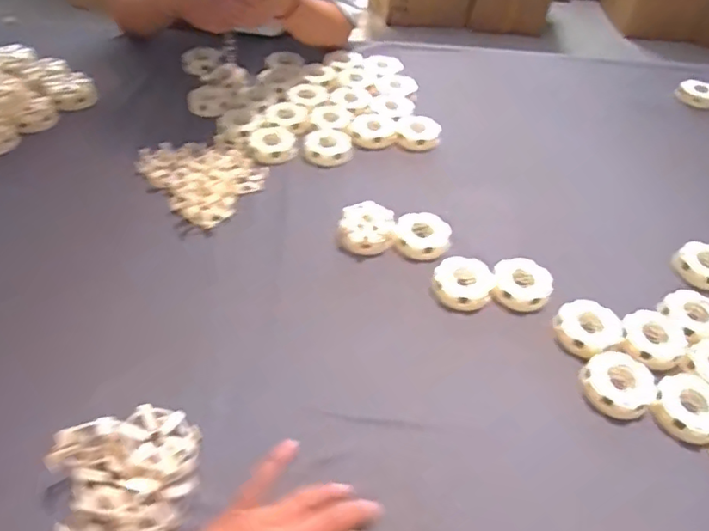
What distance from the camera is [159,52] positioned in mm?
1012

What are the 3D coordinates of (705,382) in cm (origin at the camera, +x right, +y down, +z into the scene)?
(35.2, 11.8, 56.1)

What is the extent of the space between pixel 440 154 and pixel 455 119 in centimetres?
9.7

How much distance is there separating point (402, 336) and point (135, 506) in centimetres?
31.0

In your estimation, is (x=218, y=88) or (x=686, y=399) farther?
(x=218, y=88)

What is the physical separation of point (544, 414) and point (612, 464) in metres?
0.074

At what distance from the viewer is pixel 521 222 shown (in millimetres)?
759

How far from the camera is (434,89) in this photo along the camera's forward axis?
3.087 ft

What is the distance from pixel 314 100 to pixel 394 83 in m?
0.146

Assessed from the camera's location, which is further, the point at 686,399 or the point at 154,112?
the point at 154,112

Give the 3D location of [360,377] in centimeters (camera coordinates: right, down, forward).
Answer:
(0.6, 11.8, 58.7)

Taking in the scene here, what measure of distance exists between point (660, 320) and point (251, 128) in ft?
1.956

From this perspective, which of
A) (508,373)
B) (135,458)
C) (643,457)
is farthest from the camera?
(508,373)

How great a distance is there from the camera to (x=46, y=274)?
67.1cm

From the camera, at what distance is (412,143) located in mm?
838

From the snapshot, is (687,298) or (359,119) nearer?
(687,298)

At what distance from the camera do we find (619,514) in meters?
0.507

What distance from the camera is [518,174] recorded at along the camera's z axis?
833 mm

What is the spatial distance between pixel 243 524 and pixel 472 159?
619 mm

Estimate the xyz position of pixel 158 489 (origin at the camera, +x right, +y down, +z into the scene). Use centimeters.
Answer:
(-16.1, 18.5, 46.0)

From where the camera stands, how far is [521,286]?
2.100ft

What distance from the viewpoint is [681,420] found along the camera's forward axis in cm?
53.6

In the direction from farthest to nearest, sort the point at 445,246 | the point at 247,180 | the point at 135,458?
the point at 247,180, the point at 445,246, the point at 135,458
